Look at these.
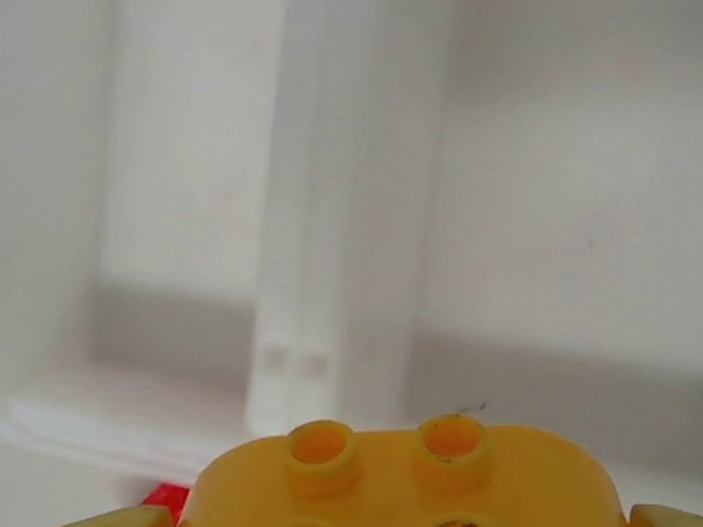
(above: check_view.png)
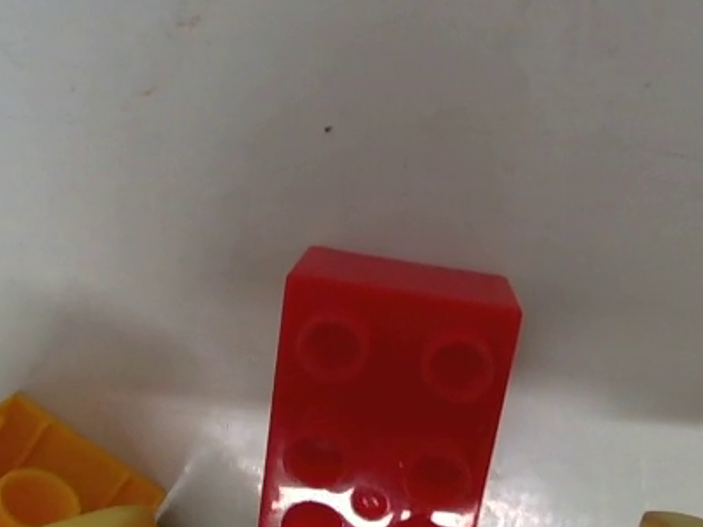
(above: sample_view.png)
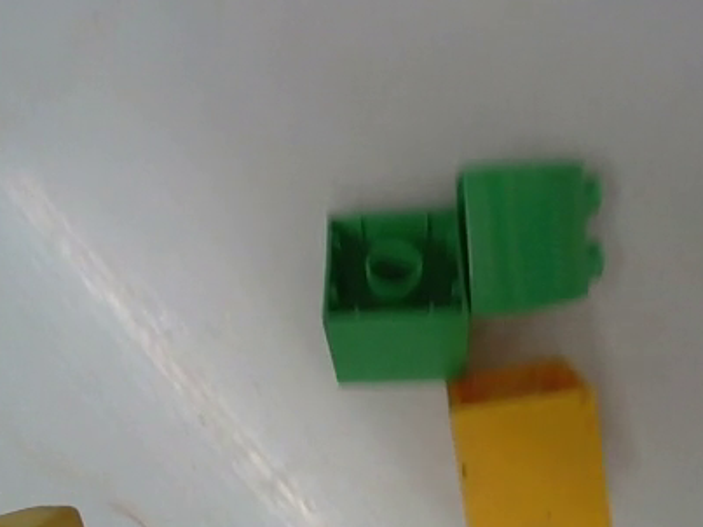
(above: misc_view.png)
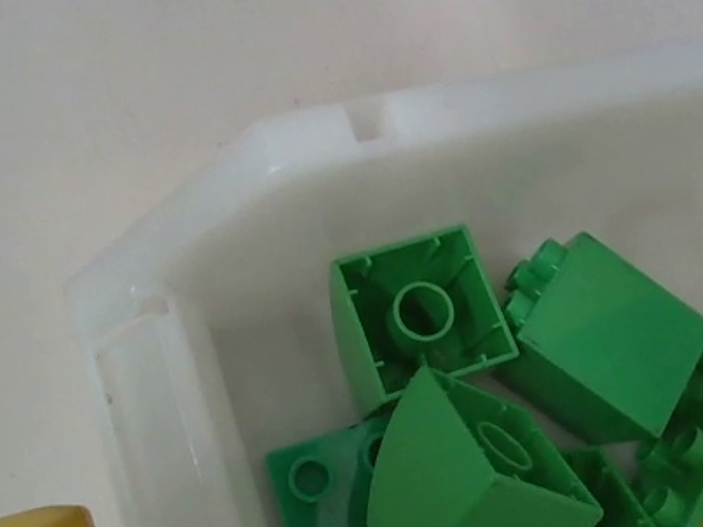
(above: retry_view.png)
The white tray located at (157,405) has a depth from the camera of 5 inches.
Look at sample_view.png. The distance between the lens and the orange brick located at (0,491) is 4 inches.
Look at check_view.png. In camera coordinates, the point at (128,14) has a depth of 10 inches.
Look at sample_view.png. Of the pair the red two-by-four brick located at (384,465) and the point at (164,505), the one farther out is the point at (164,505).
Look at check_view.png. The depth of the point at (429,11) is 8 inches.
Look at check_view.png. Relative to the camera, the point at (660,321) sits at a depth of 8 inches.
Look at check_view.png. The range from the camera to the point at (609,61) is 8 inches.
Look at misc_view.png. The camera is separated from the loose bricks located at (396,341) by 6 inches.
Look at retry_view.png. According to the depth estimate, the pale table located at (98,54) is 7 inches from the camera.
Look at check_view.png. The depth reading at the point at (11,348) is 9 inches.
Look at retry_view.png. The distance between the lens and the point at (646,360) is 6 inches.
